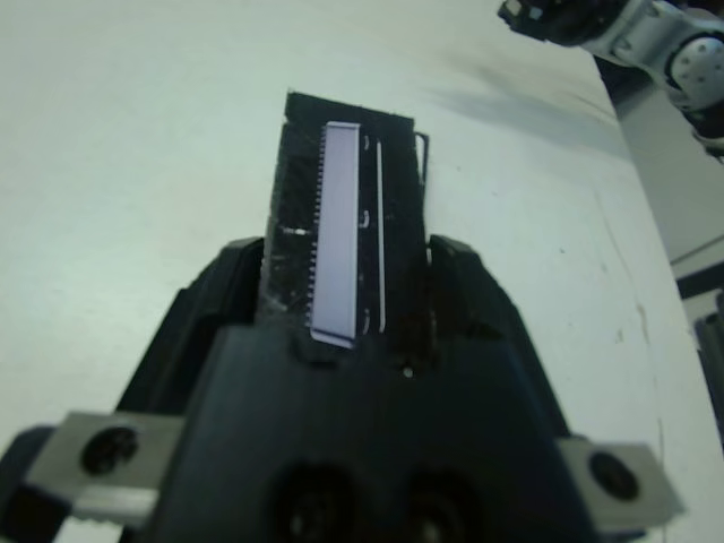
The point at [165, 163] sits 19.1 cm from the camera.
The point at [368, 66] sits 27.9 cm from the camera.
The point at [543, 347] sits 18.4 cm from the camera.
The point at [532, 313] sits 19.4 cm from the camera.
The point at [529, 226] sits 23.0 cm from the camera.
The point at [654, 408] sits 17.9 cm from the camera.
